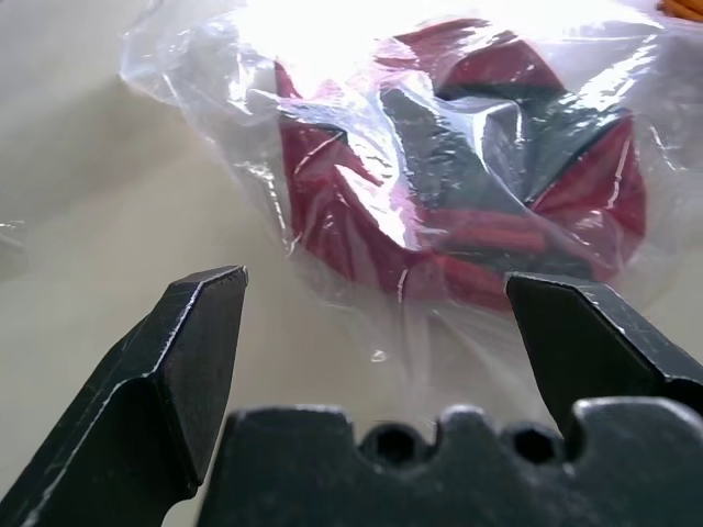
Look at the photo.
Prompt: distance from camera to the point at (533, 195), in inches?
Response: 6.1 in.

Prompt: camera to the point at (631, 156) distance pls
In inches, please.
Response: 6.4 in.

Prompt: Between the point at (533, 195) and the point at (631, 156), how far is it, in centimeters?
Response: 4.6 cm.

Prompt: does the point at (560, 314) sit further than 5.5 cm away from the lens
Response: Yes.

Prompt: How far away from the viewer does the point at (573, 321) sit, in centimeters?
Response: 7.5 cm.

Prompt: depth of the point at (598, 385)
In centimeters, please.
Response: 7.0 cm.

